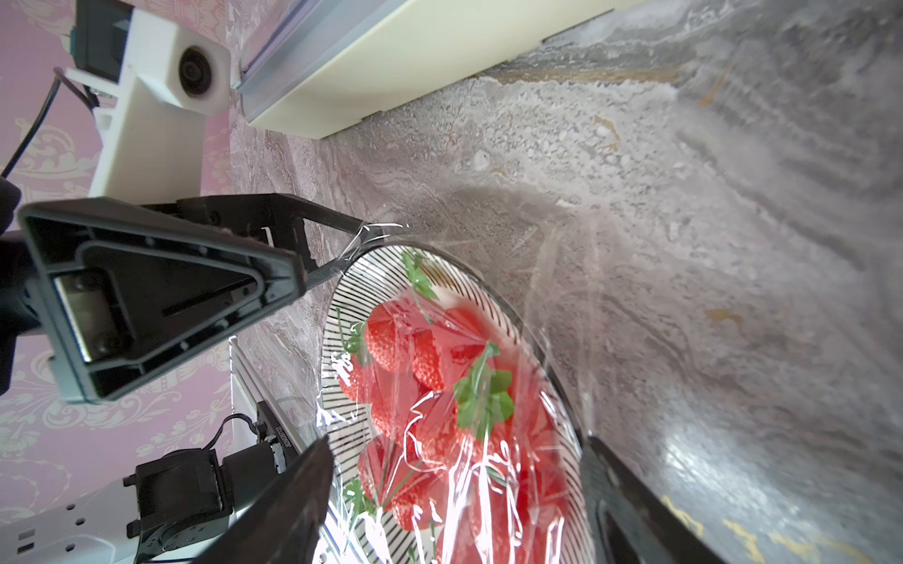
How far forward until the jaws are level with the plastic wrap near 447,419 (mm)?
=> 32
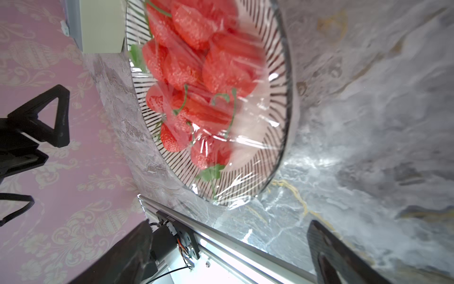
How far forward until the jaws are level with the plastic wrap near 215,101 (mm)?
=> 58
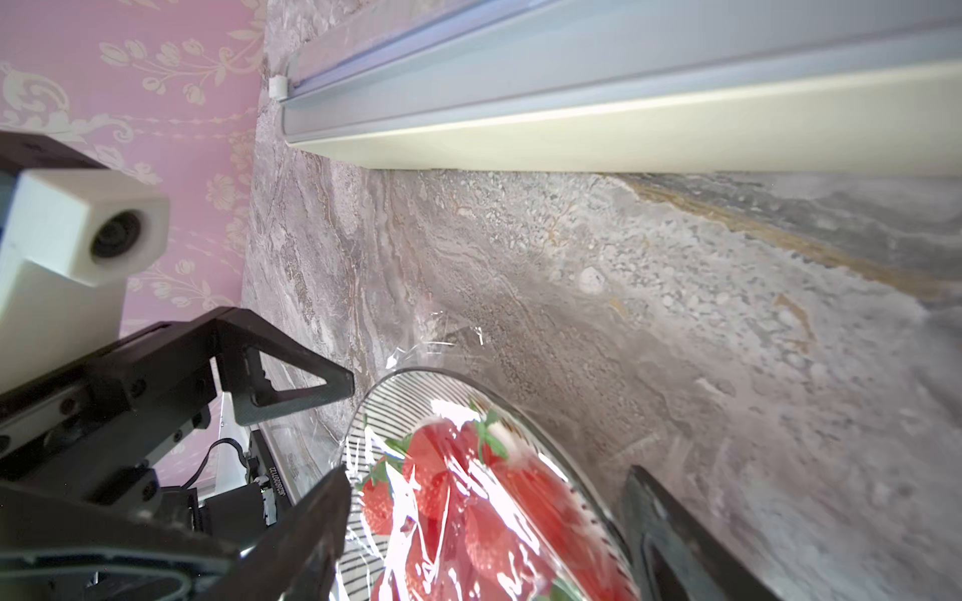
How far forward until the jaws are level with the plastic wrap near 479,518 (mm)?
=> 17
